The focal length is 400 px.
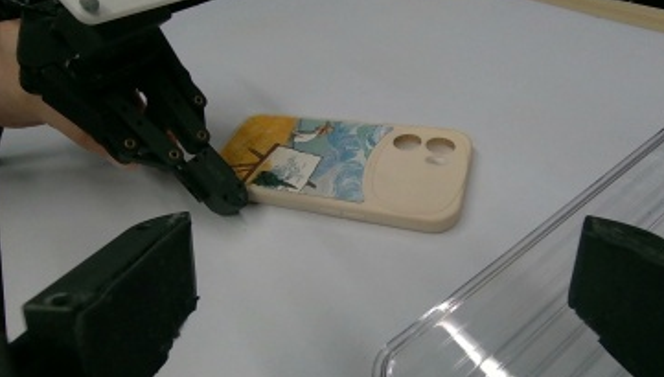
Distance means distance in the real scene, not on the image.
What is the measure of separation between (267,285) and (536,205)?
154 millimetres

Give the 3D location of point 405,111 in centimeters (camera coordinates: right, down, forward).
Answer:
(5.6, -5.8, 30.2)

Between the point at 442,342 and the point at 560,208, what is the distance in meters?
0.105

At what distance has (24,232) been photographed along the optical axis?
276mm

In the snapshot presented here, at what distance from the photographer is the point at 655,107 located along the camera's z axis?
263 millimetres

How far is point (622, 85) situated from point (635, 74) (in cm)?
1.9

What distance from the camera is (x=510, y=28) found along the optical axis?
37.0cm

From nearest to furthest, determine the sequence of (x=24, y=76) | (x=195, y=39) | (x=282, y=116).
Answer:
1. (x=24, y=76)
2. (x=282, y=116)
3. (x=195, y=39)

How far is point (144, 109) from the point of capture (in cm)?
24.0

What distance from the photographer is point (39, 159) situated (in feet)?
1.117

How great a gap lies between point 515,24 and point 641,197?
227 millimetres

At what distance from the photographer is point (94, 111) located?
211 mm

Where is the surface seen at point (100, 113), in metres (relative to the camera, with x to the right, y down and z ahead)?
(-0.122, -0.040, 0.212)

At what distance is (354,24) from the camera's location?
0.431m

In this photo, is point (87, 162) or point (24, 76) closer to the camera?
point (24, 76)

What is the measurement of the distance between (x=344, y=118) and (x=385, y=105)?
34 millimetres

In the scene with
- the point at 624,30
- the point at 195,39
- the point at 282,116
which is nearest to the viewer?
the point at 282,116

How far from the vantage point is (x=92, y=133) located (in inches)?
8.49

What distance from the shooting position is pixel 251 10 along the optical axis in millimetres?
510

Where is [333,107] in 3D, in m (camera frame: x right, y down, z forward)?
(0.002, -0.065, 0.322)

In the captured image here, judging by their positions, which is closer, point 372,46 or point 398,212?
point 398,212

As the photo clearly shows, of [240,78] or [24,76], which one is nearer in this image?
[24,76]

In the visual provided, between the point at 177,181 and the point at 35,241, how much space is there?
0.098 m
